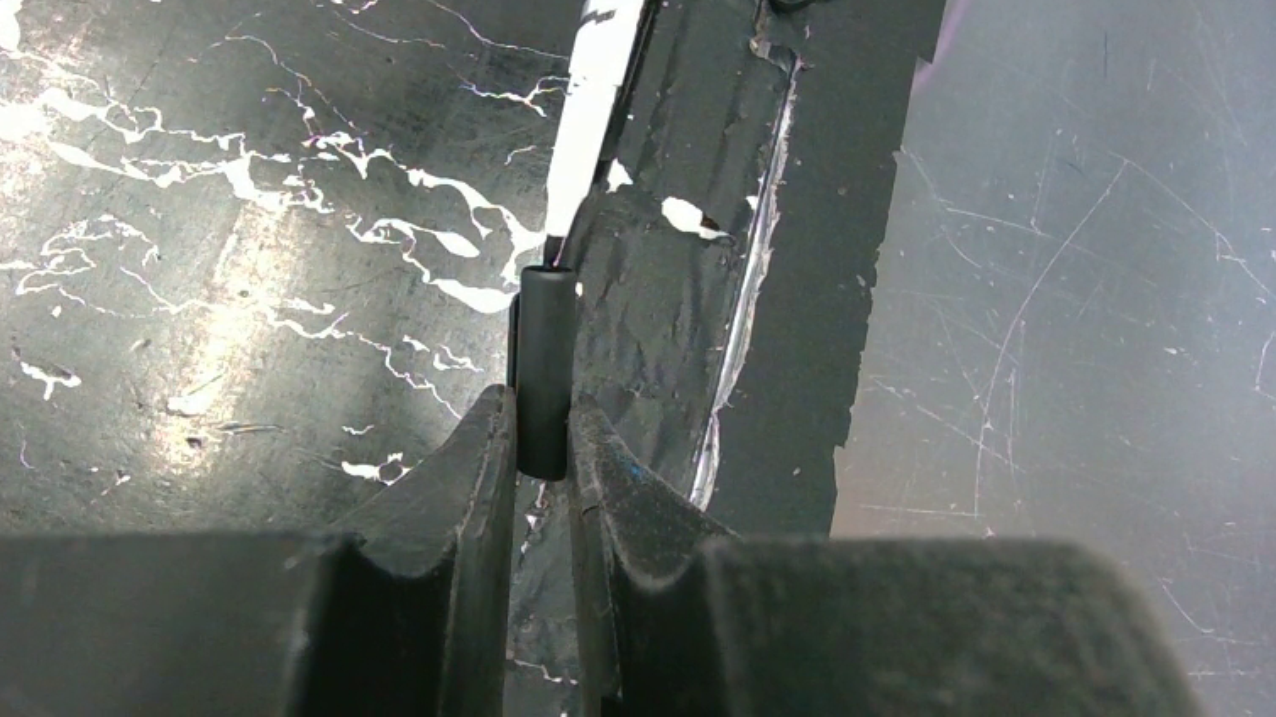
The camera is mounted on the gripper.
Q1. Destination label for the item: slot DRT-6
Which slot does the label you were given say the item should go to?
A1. The label says it should go to slot DRT-6.

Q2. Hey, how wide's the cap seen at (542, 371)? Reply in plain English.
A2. My estimate is 0.5 in.

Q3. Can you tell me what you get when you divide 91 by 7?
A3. Dividing 91 by 7 gives 13.

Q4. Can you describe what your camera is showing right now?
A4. My gripper's dark fingers are around a black cylinder, with a white tapered object just beyond it, over a dark surface with white marks and a scratched grey area on the right.

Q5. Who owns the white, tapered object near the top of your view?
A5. Can't tell from the photo.

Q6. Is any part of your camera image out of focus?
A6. Yes, the nearest parts of the gripper at the bottom look blurry.

